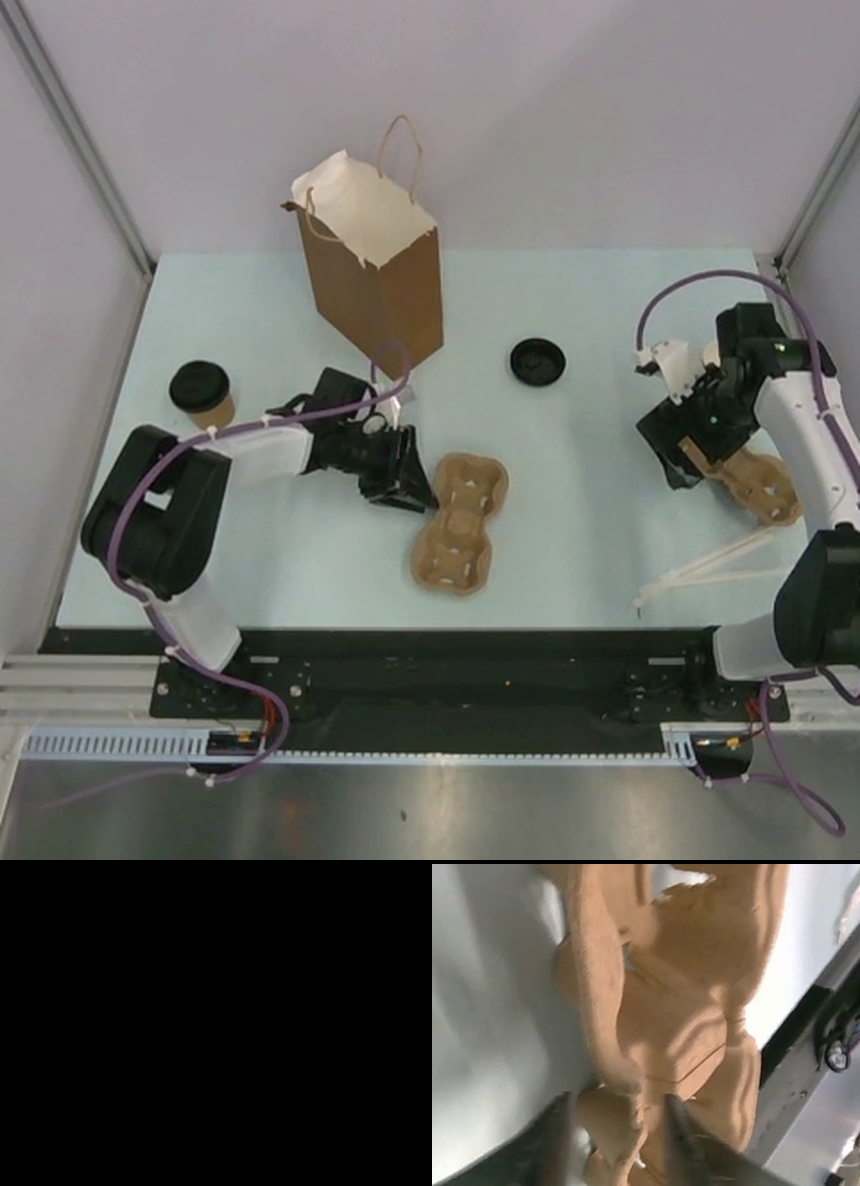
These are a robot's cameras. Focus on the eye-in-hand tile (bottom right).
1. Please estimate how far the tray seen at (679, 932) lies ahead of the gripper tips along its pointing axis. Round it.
7 cm
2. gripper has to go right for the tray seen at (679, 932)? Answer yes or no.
yes
